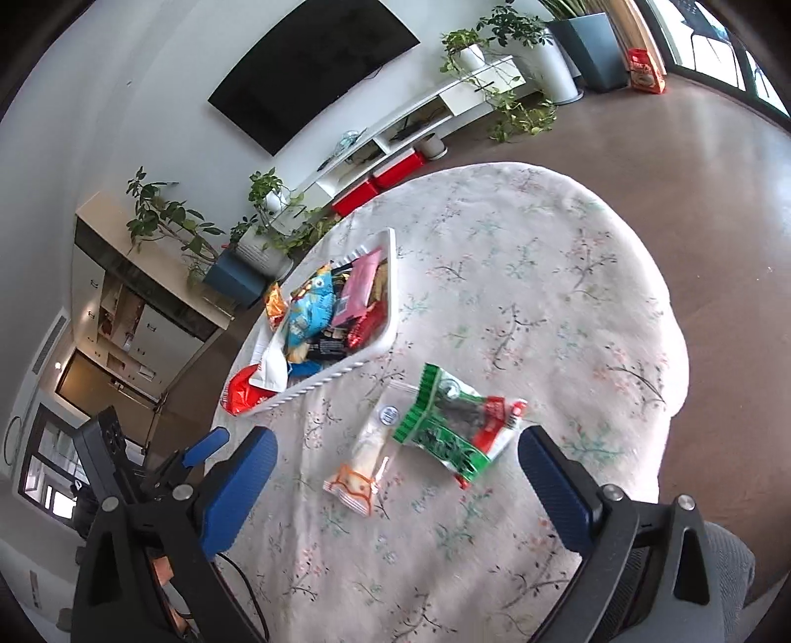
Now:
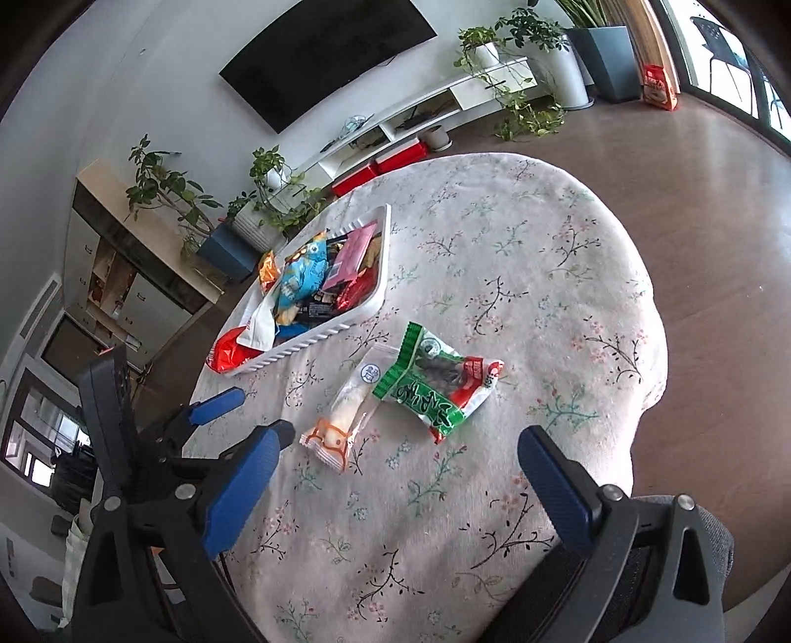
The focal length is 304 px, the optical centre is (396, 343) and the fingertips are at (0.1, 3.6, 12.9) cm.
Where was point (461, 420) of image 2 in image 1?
[486, 464]
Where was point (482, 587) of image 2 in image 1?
[513, 626]
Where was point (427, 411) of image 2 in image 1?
[450, 457]
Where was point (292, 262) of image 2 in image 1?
[298, 299]
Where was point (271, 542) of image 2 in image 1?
[302, 584]
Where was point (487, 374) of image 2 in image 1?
[510, 414]
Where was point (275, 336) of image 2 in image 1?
[288, 375]
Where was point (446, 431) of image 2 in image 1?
[471, 476]
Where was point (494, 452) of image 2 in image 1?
[520, 494]
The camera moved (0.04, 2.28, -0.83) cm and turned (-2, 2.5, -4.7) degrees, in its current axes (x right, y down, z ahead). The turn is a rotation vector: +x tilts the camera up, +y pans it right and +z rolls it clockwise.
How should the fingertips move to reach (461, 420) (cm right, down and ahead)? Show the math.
In image 1: (486, 464)
Lens distortion: too large to triangulate
Depth by eye ≈ 17.5 cm
Right of the camera ≈ 3.9 cm
Down from the camera ≈ 4.6 cm
From the fingertips = (right, down, depth) − fingertips = (3.9, 4.6, 17.5) − (0.1, 3.6, 12.9) = (3.8, 1.0, 4.6) cm
Between the fingers? no
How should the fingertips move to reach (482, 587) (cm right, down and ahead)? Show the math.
In image 1: (513, 626)
Lens distortion: too large to triangulate
Depth by eye ≈ 11.1 cm
Right of the camera ≈ 4.3 cm
Down from the camera ≈ 12.2 cm
From the fingertips = (right, down, depth) − fingertips = (4.3, 12.2, 11.1) − (0.1, 3.6, 12.9) = (4.2, 8.6, -1.8) cm
Between the fingers? no
